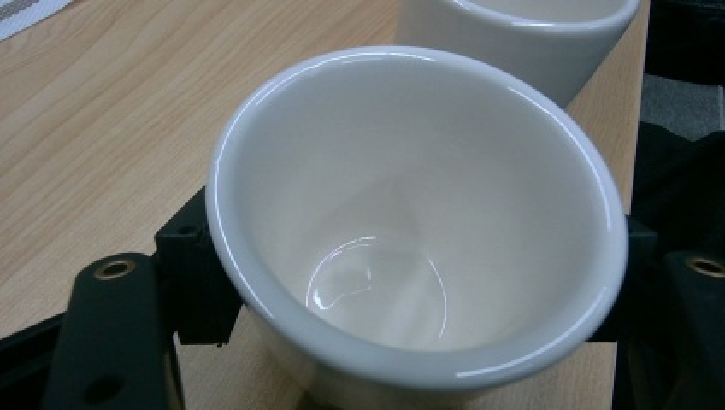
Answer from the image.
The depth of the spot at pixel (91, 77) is 6 inches.
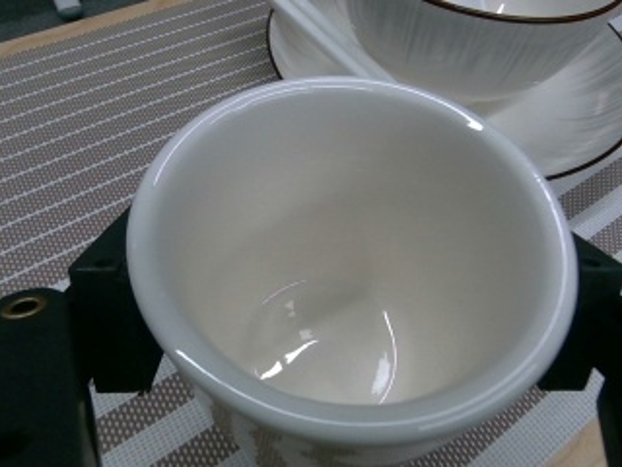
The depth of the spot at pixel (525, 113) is 9 inches.
